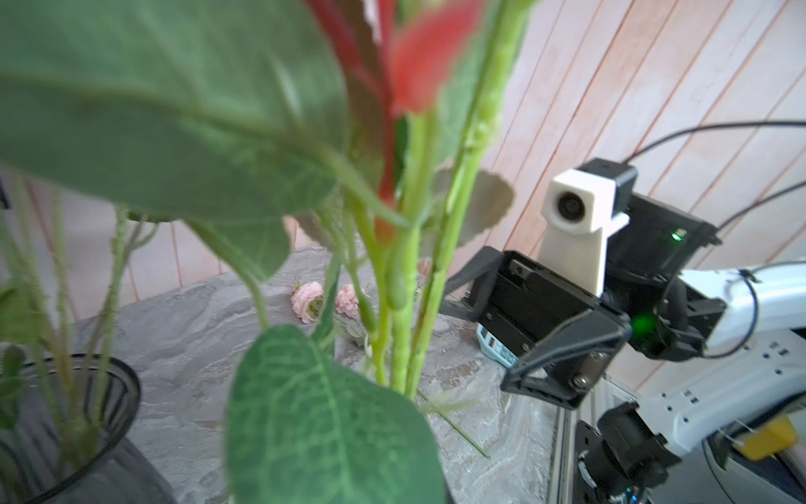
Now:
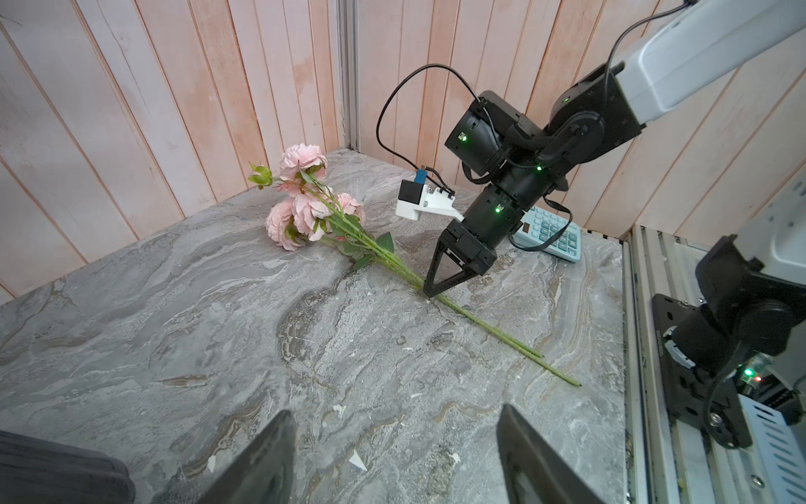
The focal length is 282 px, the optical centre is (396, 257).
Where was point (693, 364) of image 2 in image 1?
[595, 485]
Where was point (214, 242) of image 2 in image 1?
[244, 301]
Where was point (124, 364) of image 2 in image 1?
[166, 400]
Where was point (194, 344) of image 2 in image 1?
[223, 394]
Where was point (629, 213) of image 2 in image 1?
hidden
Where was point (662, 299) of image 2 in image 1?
[583, 426]
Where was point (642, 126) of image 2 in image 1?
moved
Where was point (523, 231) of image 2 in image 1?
[488, 344]
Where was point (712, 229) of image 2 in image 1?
[628, 373]
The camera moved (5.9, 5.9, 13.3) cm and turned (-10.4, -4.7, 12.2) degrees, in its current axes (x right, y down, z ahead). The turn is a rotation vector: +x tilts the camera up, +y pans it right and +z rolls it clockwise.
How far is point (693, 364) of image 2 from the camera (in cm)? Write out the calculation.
In image 1: (595, 485)
Lens distortion: small, but non-square pixels can throw off triangulation
Estimated depth ≈ 33.8 cm
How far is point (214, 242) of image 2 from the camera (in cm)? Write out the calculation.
In image 1: (244, 301)
Lens distortion: small
Without the rotation = (244, 301) rotated by (10.4, 4.7, -12.2) degrees = (282, 276)
Disparity in x = 282 - 214 = 68 px
Pixels from centre = 282 - 396 = -114 px
Depth = (focal length × move right - pixels from centre × move ahead) / disparity = (282 × 5.9 - (-114) × 13.3) / 68 = (1663.8 - (-1516.2)) / 68 = 3180 / 68 = 46.8 cm
